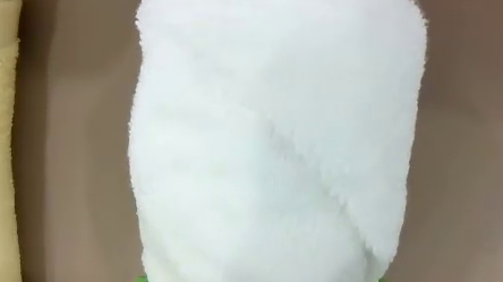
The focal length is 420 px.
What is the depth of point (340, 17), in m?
0.075
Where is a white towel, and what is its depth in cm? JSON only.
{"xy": [275, 100], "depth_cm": 8.1}
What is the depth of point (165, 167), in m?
0.092
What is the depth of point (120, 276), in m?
0.194
